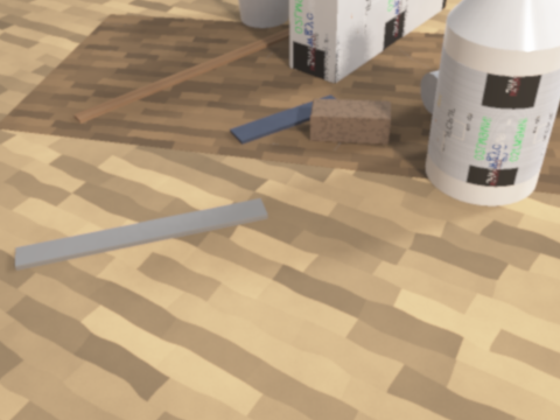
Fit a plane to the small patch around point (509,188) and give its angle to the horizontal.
89°
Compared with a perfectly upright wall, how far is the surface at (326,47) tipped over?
0°
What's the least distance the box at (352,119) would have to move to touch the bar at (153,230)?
76 mm
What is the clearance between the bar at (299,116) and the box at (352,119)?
5 mm
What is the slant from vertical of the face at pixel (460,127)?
0°
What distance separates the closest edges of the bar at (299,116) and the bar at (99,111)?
91 mm
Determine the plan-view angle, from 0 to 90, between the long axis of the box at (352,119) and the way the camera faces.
82°
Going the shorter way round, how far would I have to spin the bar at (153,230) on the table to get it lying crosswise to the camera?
16°
